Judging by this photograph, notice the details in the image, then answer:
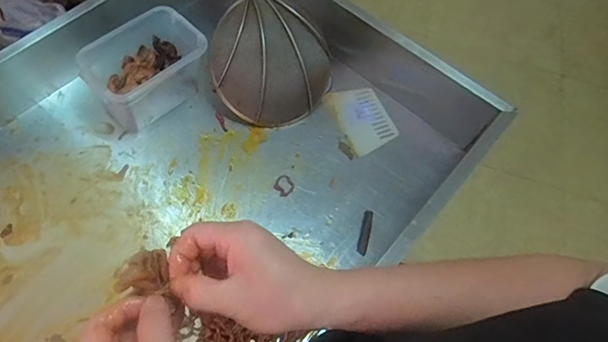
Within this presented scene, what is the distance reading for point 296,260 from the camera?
331 millimetres

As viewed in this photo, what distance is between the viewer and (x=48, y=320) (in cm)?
72.3

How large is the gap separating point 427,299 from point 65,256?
680 mm

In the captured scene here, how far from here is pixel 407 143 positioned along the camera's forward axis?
1004 mm

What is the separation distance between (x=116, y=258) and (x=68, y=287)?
0.09 metres

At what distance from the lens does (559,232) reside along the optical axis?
1.54m

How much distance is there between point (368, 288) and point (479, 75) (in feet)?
6.15

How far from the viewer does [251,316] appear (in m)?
0.31

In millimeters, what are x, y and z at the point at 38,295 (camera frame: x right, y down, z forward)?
(-465, 219, 735)

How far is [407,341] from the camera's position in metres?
0.33

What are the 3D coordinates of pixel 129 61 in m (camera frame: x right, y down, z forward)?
(-0.363, -0.229, 0.898)

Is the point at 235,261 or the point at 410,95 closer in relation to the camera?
the point at 235,261

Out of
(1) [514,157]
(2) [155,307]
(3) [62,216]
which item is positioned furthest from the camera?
(1) [514,157]

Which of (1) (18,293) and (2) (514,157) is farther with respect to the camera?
(2) (514,157)

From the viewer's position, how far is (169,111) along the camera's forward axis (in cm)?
94.9

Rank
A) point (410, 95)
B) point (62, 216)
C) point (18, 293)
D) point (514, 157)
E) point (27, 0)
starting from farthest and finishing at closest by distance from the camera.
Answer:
1. point (514, 157)
2. point (27, 0)
3. point (410, 95)
4. point (62, 216)
5. point (18, 293)

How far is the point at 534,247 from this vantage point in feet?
5.05

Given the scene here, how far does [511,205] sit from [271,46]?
1.05 m

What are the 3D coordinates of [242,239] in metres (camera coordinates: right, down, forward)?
(-0.045, 0.050, 0.325)

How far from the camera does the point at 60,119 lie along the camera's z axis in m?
0.88

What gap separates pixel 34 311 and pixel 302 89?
0.65 m

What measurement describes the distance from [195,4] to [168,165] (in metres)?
0.43

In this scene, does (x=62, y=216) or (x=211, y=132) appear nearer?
(x=62, y=216)
